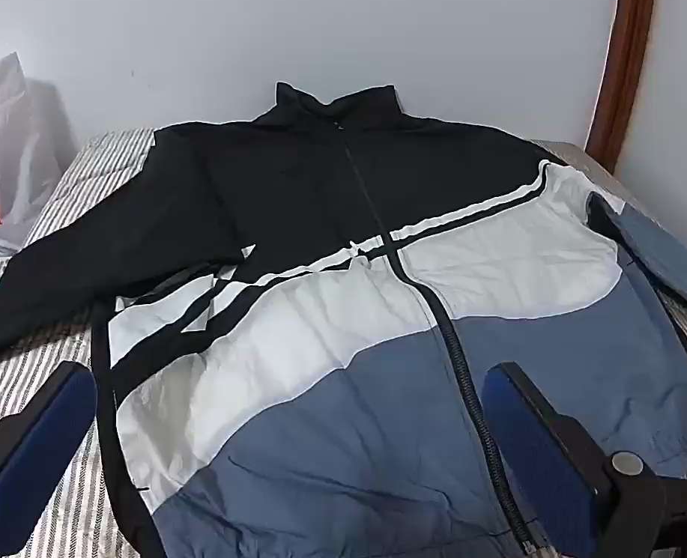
Prompt: What's the distance from my viewpoint to pixel x=216, y=45? In mm, please.
Response: 594 millimetres

Prompt: Measure how far pixel x=218, y=391 and pixel x=579, y=36 are from each other. In mm, please.
Response: 812 millimetres

Prompt: Taking pixel x=566, y=350 as the closer one, how much farther is pixel x=90, y=219? In mm, please.
Response: 74 millimetres

